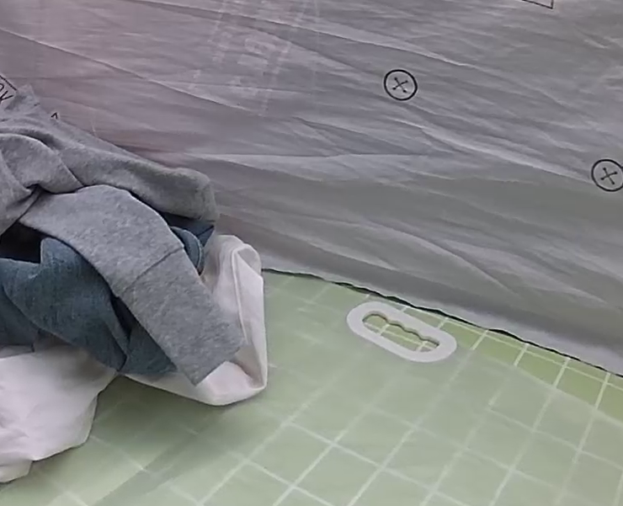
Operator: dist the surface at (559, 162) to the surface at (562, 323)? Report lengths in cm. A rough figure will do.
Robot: 14 cm.
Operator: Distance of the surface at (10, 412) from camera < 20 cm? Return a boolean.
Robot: False
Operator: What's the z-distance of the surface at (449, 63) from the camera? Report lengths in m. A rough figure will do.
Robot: 0.51 m.
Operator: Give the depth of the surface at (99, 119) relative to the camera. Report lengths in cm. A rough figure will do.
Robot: 63 cm.
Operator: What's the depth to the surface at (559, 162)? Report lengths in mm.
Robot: 490 mm.
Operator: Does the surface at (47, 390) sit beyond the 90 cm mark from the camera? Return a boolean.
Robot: False
